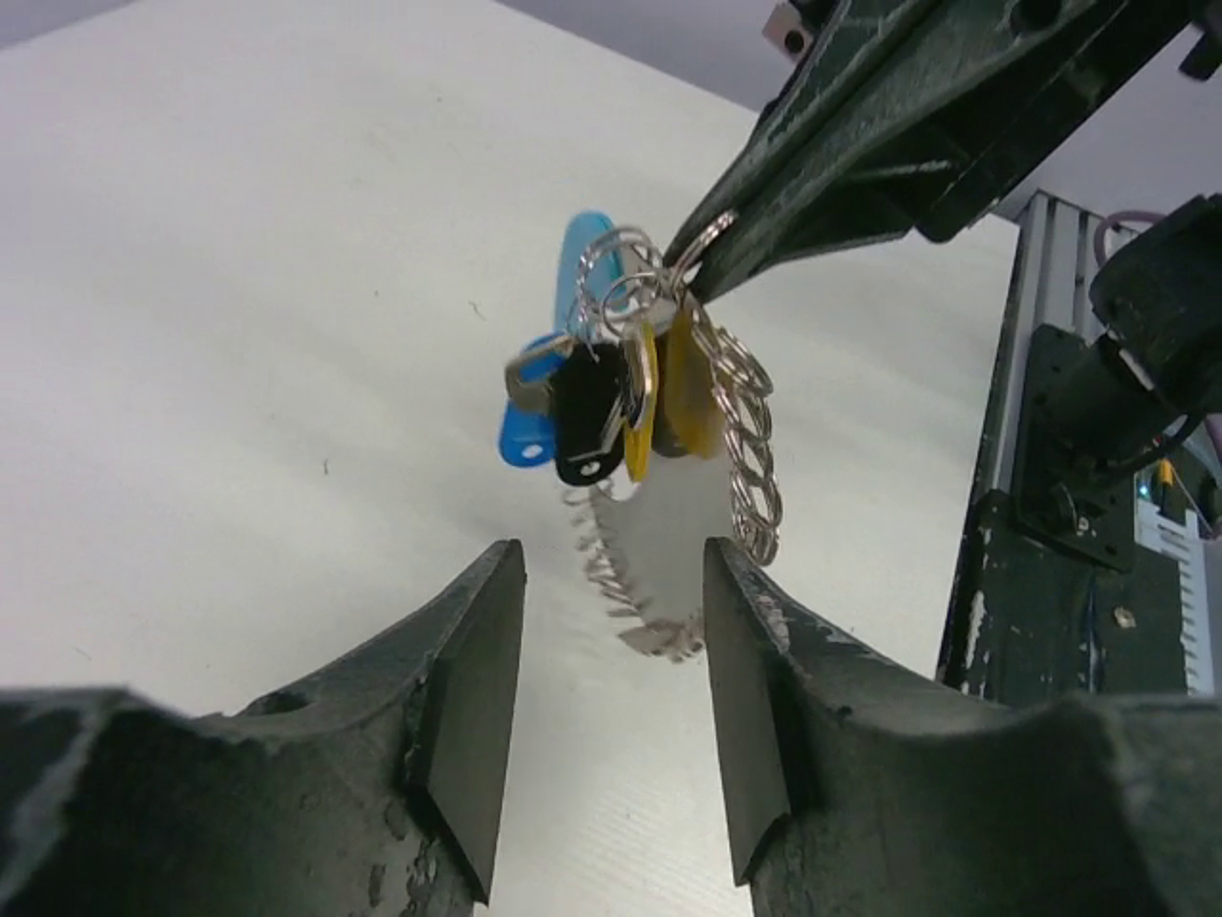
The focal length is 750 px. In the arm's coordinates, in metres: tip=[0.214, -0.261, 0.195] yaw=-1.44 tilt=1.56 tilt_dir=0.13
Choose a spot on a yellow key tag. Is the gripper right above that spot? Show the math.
Yellow key tag: at (694, 415)
Spot straight below the gripper: (543, 797)
Offset right in the picture ≈ 0.019 m
Offset up in the picture ≈ 0.034 m
Picture right, in the arm's axes = (cos(yaw), sin(yaw)) = (cos(-1.44), sin(-1.44)) = (0.130, -0.991)
Picture up, in the arm's axes = (-sin(yaw), cos(yaw)) = (0.991, 0.130)
Move = offset right · picture right + offset up · picture up = 0.019 · (0.130, -0.991) + 0.034 · (0.991, 0.130) = (0.036, -0.014) m
New position = tip + move = (0.214, -0.261) + (0.036, -0.014) = (0.250, -0.275) m
Length of the move = √(0.036² + (-0.014)²) = 0.039 m
Lined up (within 0.02 m)? 0.039 ≥ 0.02, so no
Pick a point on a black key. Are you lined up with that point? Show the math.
Black key: at (587, 386)
Spot straight below the gripper: (543, 797)
Offset right in the picture ≈ -0.005 m (measured parallel to the ground, though from here the point appears right of the landing spot)
Offset up in the picture ≈ 0.048 m
Picture right, in the arm's axes = (cos(yaw), sin(yaw)) = (cos(-1.44), sin(-1.44)) = (0.130, -0.991)
Picture up, in the arm's axes = (-sin(yaw), cos(yaw)) = (0.991, 0.130)
Move = offset right · picture right + offset up · picture up = -0.005 · (0.130, -0.991) + 0.048 · (0.991, 0.130) = (0.047, 0.011) m
New position = tip + move = (0.214, -0.261) + (0.047, 0.011) = (0.261, -0.250) m
Length of the move = √(0.047² + 0.011²) = 0.048 m
Lined up (within 0.02 m)? 0.048 ≥ 0.02, so no
